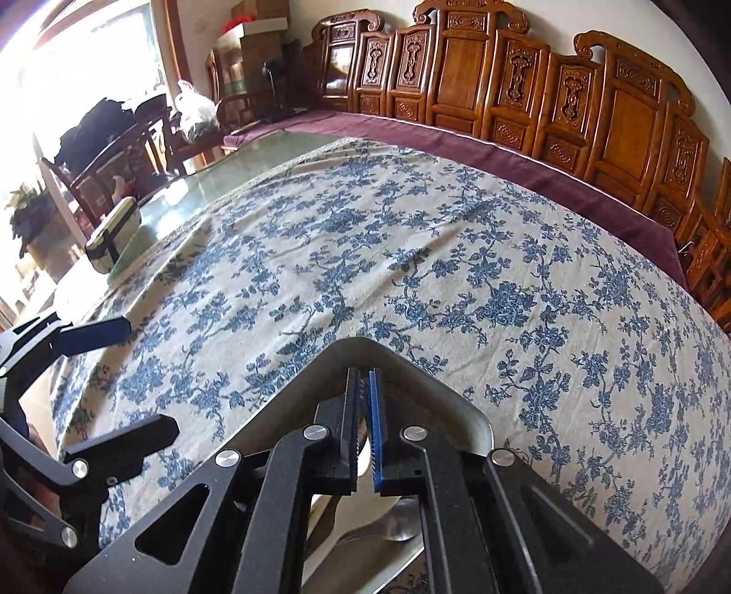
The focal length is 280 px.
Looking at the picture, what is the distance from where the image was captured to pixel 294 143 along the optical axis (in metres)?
0.61

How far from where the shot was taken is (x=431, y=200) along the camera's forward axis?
378mm

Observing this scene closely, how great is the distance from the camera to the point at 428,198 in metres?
0.38

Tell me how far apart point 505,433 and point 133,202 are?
70.9 cm

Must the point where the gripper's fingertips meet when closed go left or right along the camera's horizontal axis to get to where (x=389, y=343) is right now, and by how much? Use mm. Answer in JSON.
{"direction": "right", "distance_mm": 21}

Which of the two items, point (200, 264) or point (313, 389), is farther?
point (200, 264)

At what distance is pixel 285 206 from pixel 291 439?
0.39 m

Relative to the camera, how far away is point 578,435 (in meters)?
0.17

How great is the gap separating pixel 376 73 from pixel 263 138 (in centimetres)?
80.9

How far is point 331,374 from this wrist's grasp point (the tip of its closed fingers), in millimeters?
59

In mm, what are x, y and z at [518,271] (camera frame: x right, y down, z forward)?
(174, -42, 282)

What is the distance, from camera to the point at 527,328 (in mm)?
235

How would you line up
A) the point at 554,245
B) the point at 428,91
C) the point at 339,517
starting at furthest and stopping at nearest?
the point at 428,91 → the point at 554,245 → the point at 339,517

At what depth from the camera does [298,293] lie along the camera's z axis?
0.28m

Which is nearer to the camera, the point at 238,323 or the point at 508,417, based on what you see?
the point at 508,417

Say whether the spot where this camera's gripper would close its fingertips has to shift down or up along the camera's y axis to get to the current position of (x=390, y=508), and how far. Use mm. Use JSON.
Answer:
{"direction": "down", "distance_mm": 91}

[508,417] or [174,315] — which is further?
[174,315]

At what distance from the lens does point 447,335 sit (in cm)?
23.9

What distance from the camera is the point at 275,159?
0.54 meters

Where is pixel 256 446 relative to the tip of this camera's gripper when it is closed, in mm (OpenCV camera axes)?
(-68, 50, 24)

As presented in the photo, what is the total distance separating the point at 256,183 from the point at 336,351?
1.397 feet

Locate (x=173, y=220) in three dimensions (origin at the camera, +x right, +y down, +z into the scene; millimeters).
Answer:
(-365, -170, 431)

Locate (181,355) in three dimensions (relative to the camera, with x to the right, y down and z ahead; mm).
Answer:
(-187, 48, 242)

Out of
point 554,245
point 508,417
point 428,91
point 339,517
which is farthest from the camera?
point 428,91

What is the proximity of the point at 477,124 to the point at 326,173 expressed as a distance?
83.1 centimetres

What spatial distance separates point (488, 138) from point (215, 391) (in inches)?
46.57

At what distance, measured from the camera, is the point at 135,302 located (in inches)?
10.98
